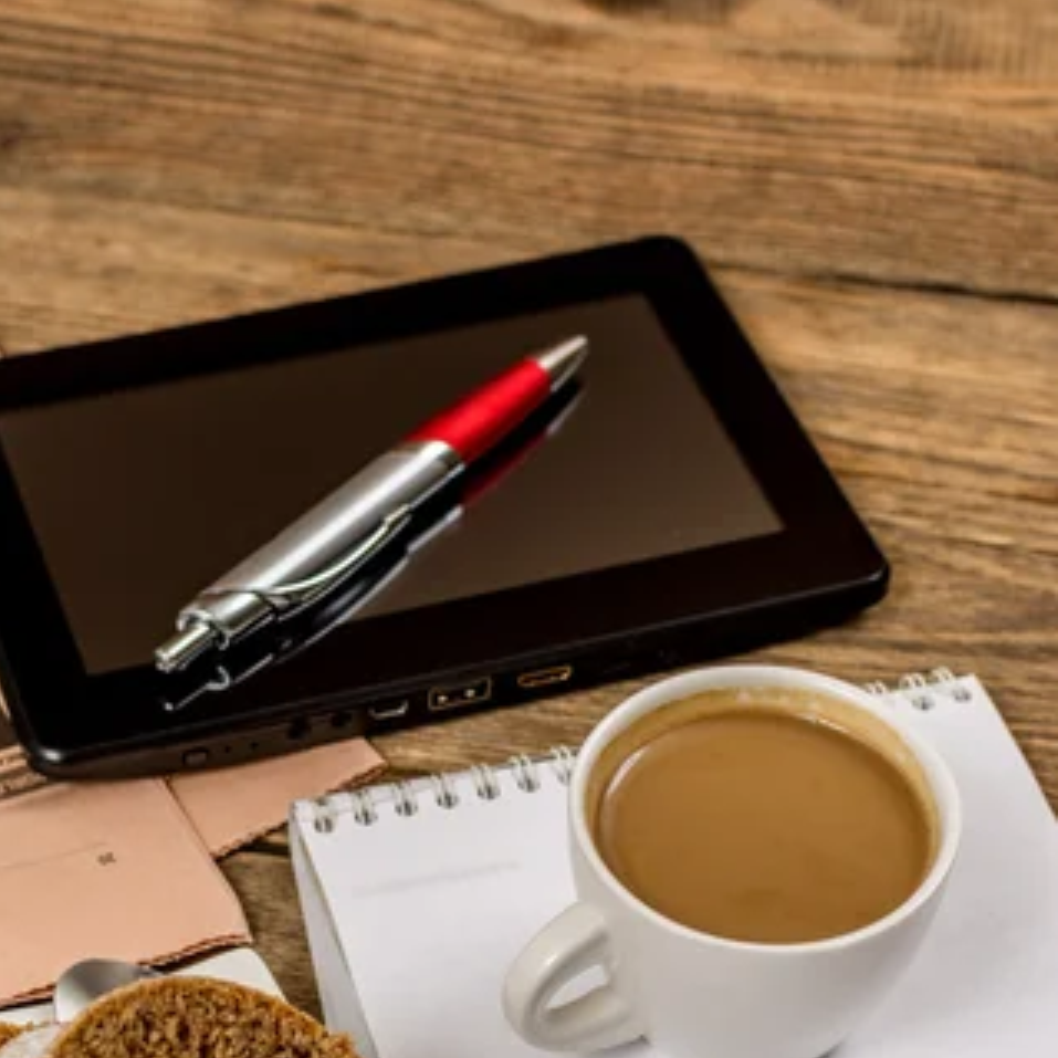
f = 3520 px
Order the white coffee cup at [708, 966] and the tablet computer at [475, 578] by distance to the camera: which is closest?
white coffee cup

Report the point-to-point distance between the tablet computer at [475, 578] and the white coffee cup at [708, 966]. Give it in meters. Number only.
0.162

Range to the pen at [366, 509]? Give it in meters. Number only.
0.768

